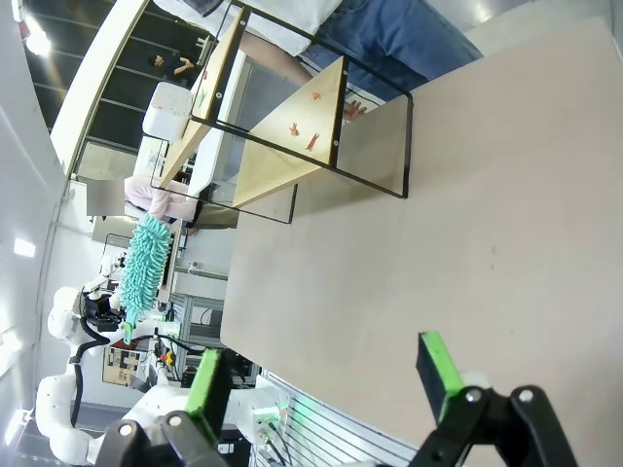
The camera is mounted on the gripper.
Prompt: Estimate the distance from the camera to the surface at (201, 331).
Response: 2.586 m

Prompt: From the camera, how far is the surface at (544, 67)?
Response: 0.363 m

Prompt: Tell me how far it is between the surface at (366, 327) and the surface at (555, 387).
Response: 0.337 m

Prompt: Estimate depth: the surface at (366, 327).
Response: 0.581 m

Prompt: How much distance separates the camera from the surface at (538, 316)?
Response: 0.334 m

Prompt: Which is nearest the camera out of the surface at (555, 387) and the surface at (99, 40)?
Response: the surface at (555, 387)

